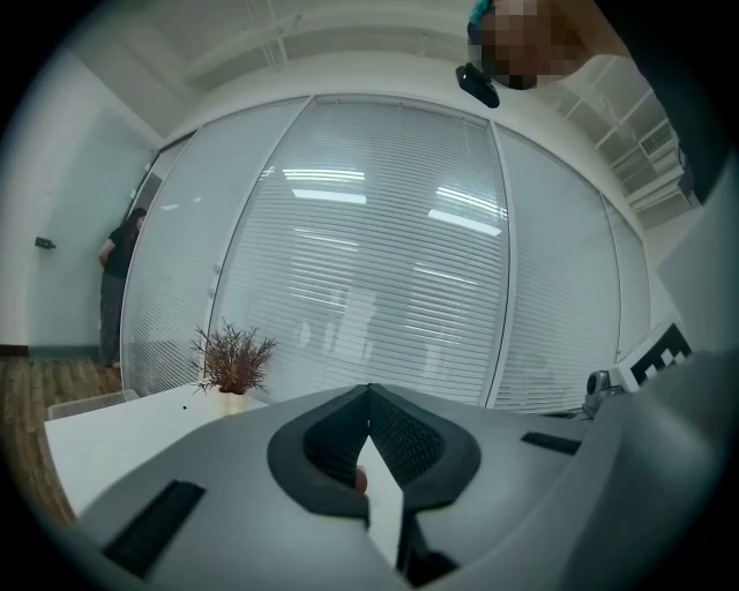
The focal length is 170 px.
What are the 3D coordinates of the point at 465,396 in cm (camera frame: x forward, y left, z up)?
(50.9, -33.2, -34.8)

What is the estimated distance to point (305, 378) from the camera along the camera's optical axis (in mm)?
525

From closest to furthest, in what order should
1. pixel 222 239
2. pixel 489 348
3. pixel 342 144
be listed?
1. pixel 489 348
2. pixel 222 239
3. pixel 342 144

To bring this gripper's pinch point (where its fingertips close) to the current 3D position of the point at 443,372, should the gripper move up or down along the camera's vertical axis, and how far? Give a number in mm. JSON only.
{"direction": "down", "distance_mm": 198}

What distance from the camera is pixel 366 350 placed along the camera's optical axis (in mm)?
535

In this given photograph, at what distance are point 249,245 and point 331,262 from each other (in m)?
0.35

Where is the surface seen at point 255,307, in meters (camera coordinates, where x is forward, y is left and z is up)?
(0.558, 0.407, -0.041)

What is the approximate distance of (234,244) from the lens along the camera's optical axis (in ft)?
1.93

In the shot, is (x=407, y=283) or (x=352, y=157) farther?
(x=352, y=157)

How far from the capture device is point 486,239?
1.878 ft

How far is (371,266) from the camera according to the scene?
0.57 meters

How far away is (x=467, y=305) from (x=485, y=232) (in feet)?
0.98

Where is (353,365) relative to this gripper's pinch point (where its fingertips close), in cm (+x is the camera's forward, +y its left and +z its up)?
(42.0, 5.8, -16.7)

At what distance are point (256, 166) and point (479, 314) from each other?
114.8 centimetres

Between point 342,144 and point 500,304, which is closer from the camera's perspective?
point 500,304

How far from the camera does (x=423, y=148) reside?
2.077 feet

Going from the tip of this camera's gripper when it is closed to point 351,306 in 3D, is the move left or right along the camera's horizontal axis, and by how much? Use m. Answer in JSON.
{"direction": "left", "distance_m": 0.066}

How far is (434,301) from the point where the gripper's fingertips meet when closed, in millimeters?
486

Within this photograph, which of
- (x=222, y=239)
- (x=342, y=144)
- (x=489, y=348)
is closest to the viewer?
(x=489, y=348)

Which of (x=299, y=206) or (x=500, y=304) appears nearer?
(x=500, y=304)

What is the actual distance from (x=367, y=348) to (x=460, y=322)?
0.32m

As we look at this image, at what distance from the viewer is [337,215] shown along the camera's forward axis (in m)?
0.59

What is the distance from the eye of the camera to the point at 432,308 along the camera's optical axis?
548 mm

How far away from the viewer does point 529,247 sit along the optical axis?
55.7 centimetres

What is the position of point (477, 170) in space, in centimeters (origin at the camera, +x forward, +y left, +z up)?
(61.4, -48.8, 57.2)

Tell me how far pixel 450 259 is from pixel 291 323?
1.922ft

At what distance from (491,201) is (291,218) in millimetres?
813
